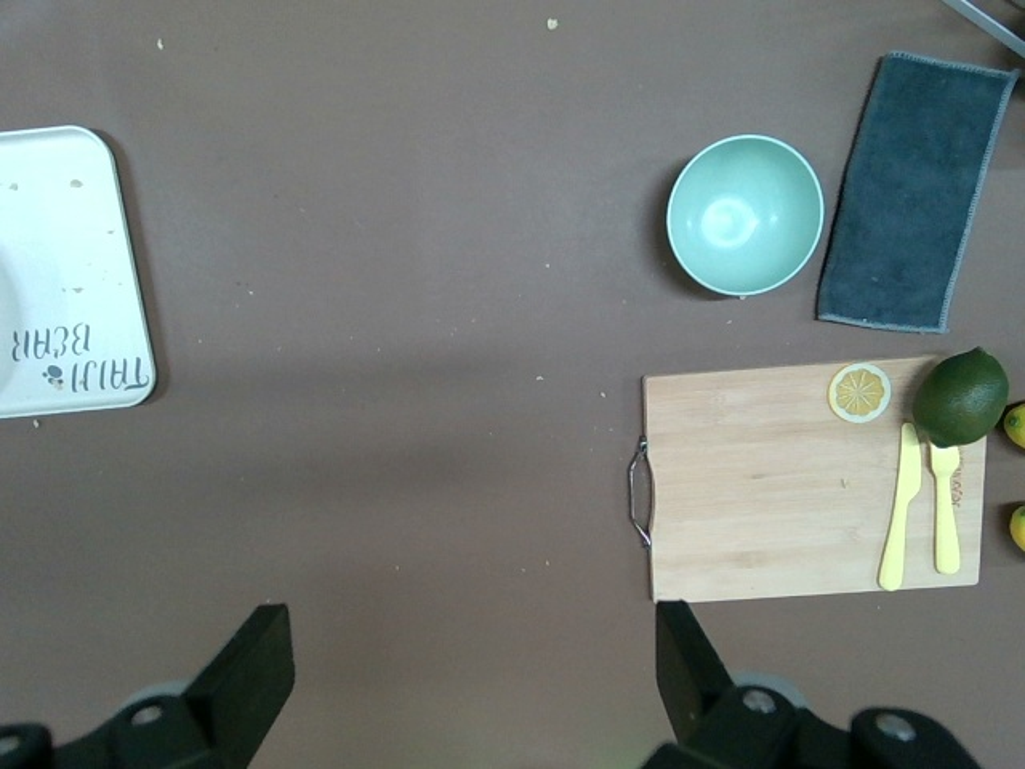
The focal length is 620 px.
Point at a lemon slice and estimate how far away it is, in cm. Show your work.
Pixel: (859, 388)
Endpoints: (828, 392), (891, 392)
Size in the image = 891 - 828 = 63 px
Real size ≈ 6.0 cm
Depth = focal length * real size / size in the image = 620 * 6.0 / 63 = 59.0 cm
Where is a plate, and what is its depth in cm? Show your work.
Pixel: (76, 353)
Endpoints: (77, 127), (77, 410)
Size in the image = 410 - 127 = 283 px
Real size ≈ 27.2 cm
Depth = focal length * real size / size in the image = 620 * 27.2 / 283 = 59.6 cm
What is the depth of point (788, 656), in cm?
64.9
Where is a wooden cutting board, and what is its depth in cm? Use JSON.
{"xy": [771, 489], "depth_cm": 60.9}
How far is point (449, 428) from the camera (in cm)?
61.8
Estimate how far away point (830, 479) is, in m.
0.60
